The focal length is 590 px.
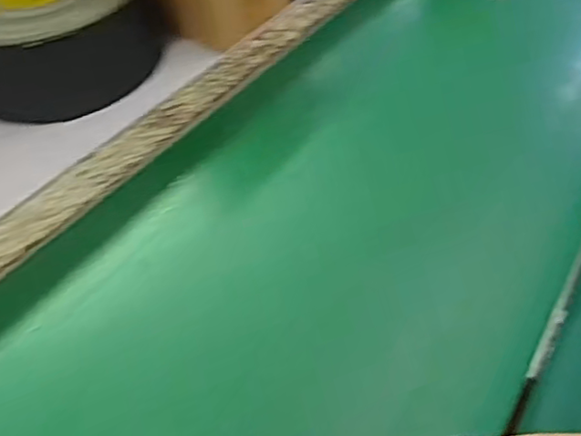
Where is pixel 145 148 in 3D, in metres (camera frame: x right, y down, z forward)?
(-0.135, -0.074, 0.619)

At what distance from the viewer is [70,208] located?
0.58m

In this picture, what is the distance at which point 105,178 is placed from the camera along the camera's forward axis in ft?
1.97

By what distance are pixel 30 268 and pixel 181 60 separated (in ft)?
0.91

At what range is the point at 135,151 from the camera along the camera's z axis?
0.62m

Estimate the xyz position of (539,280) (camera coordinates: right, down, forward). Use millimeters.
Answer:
(322, 82, 744)

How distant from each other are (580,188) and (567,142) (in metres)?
0.06

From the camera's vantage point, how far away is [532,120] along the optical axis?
69.5cm

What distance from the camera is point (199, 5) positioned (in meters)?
0.67

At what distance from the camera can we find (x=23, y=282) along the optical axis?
539mm

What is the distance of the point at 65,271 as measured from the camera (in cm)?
55.2

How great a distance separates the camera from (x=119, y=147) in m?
0.62

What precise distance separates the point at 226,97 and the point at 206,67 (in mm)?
59

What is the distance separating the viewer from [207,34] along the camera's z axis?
2.279 feet

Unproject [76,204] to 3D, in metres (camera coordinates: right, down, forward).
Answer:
(-0.180, -0.019, 0.584)
